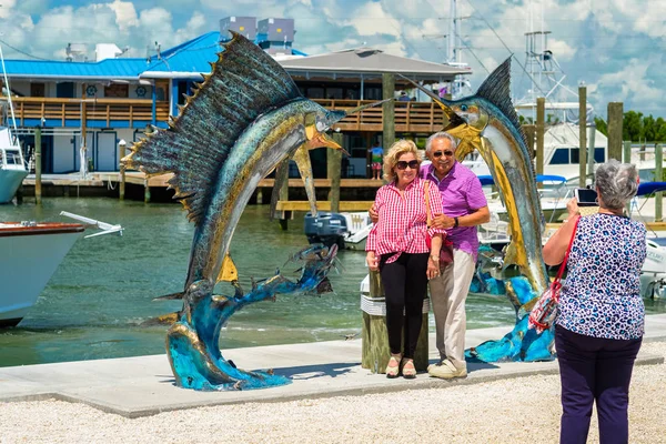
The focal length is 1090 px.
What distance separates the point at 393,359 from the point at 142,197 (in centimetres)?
4371

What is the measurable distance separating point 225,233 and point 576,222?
3137mm

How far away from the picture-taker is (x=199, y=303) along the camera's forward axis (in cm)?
770

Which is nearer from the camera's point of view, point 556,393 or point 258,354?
point 556,393

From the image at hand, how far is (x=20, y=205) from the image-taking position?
45.8 m

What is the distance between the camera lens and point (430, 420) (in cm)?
683

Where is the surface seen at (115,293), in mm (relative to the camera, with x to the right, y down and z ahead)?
(-4074, 1344, 20469)

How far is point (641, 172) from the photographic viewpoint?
4900 cm

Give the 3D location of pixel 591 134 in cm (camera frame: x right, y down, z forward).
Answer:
(992, -335, 4191)

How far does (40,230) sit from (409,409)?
28.6 ft

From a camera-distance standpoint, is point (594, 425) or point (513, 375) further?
point (513, 375)

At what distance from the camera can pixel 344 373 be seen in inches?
326

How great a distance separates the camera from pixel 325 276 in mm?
8234

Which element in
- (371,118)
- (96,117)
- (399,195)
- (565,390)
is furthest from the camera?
(96,117)

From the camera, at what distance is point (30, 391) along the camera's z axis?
24.7ft

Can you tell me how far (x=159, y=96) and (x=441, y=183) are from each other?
54.0 meters

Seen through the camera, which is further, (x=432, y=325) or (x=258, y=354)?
(x=432, y=325)

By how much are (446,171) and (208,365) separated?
7.34 ft

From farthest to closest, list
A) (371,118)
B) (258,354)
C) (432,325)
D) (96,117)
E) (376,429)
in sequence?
(96,117), (371,118), (432,325), (258,354), (376,429)

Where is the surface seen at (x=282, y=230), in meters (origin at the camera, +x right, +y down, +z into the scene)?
(-1.60, 0.26, 34.56)

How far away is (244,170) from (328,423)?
2.03m

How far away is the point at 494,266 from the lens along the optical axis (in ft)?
31.8

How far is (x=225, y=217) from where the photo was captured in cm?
780
